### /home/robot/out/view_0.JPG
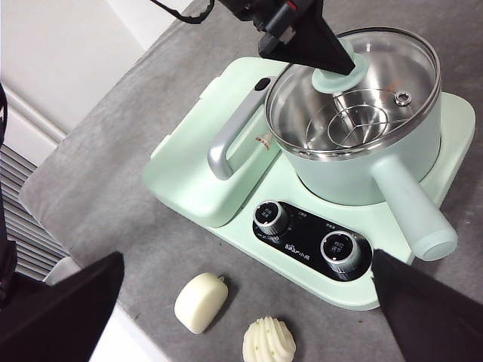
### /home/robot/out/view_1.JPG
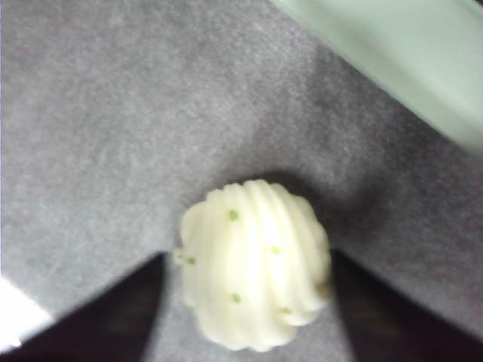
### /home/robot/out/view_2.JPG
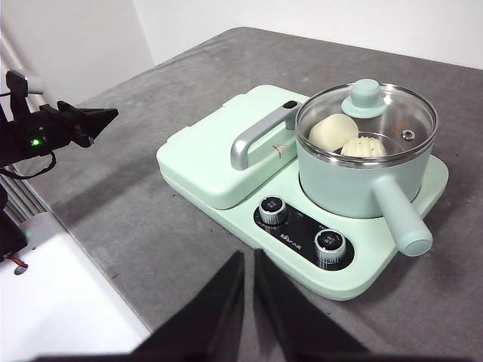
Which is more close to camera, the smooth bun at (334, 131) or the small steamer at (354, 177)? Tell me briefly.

The small steamer is closest.

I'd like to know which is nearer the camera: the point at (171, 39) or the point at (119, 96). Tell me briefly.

That would be the point at (119, 96).

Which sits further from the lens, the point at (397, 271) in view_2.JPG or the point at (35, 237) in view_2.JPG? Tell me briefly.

The point at (35, 237) in view_2.JPG is the farther one.

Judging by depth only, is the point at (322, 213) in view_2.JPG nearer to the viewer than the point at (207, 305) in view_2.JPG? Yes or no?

No

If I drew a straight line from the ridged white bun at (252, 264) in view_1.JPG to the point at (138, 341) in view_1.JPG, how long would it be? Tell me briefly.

About 0.038 metres.

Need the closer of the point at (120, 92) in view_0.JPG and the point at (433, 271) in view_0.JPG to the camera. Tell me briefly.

the point at (433, 271) in view_0.JPG

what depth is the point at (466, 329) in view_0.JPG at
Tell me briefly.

Its depth is about 0.075 metres.

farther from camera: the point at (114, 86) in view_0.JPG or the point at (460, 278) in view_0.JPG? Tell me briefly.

The point at (114, 86) in view_0.JPG sits farther back.

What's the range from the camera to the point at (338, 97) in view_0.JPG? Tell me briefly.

Somewhere near 0.342 metres.

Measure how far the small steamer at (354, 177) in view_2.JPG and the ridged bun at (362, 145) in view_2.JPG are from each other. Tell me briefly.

About 0.061 metres apart.

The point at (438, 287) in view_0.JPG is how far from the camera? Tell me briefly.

0.092 metres, roughly.

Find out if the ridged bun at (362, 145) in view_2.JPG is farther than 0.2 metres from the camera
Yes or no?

Yes

